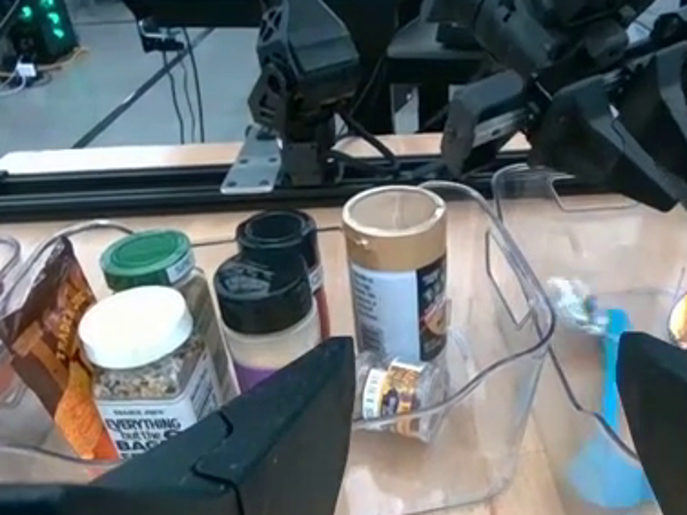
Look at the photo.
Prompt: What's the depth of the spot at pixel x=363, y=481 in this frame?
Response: 31.5 centimetres.

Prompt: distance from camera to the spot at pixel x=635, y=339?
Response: 9.5 centimetres.

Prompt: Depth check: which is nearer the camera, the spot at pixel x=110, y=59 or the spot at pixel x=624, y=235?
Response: The spot at pixel x=624, y=235.

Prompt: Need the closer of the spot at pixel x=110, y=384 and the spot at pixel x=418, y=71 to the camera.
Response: The spot at pixel x=110, y=384.

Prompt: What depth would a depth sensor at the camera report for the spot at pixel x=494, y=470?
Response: 30.9 centimetres.

